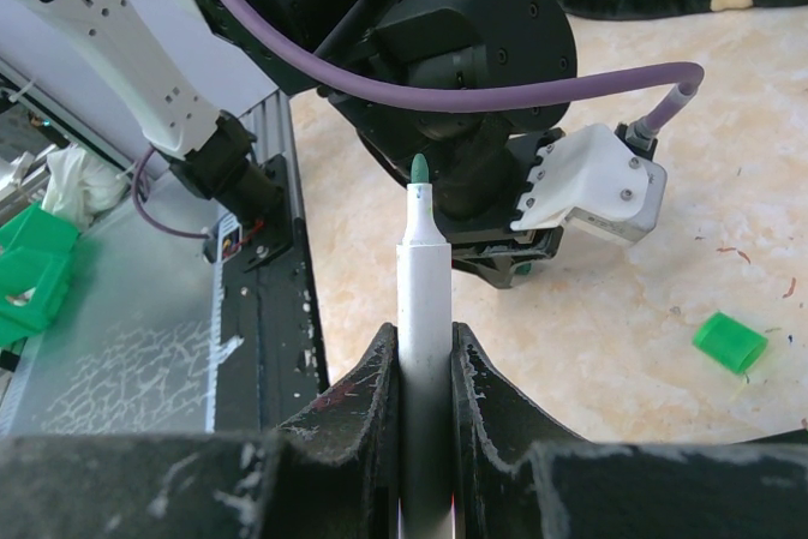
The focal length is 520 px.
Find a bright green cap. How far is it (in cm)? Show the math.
Location: (725, 339)
Edges: (717, 360), (741, 324)
Size in pixels = √((741 - 717)² + (360 - 324)²) = 43 px
True size ≈ 2.6 cm
Distance from the camera = focal length · true size / size in pixels = 520 · 2.6 / 43 = 31.4 cm
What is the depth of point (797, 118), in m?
0.370
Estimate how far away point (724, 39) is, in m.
0.447
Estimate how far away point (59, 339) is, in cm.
73.1
